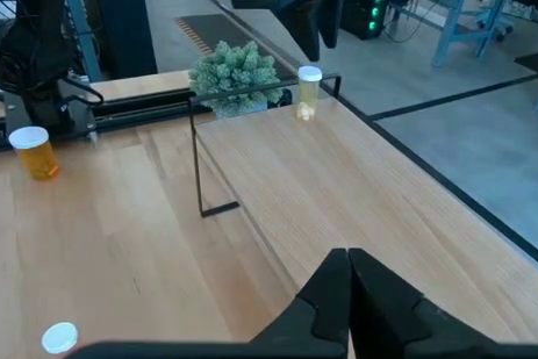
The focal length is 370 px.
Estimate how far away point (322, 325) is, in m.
0.063
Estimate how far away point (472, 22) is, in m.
3.821
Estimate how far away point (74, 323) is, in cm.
40.2
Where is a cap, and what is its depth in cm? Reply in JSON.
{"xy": [59, 336], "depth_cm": 33.0}
